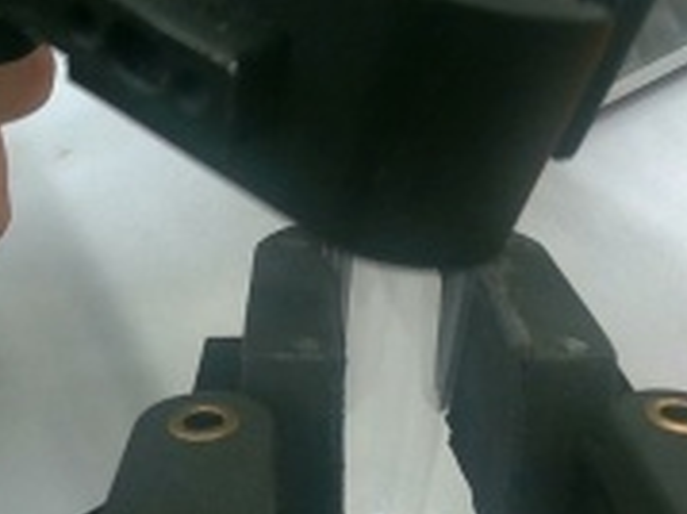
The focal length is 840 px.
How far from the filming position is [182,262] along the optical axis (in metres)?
0.233

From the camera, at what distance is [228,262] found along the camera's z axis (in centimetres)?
23.1

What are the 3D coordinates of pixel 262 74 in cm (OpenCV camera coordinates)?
(-0.6, -1.4, 6.6)

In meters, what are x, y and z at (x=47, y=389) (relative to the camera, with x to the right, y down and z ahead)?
(-0.075, 0.034, 0.208)

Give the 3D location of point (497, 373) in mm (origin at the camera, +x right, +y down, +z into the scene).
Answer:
(15, 12, 82)

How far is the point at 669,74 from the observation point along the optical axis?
0.855 feet

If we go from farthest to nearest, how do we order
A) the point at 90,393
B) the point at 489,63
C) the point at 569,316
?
the point at 90,393 → the point at 569,316 → the point at 489,63

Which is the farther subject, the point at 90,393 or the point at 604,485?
the point at 90,393

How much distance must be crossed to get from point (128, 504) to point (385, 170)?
0.106 feet

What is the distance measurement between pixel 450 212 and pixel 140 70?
0.029 metres

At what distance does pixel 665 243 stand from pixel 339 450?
0.524ft

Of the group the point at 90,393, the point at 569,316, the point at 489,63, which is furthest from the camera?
the point at 90,393

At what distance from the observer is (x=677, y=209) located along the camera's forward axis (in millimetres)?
222

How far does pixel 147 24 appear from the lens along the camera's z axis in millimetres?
66

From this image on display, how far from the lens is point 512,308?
0.083 meters

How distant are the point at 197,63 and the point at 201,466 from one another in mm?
32

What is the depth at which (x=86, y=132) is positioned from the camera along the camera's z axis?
0.285 m

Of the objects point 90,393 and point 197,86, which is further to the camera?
point 90,393

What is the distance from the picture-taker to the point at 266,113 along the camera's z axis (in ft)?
0.224

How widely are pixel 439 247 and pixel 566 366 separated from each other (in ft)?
0.056

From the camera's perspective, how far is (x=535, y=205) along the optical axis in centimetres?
23.0
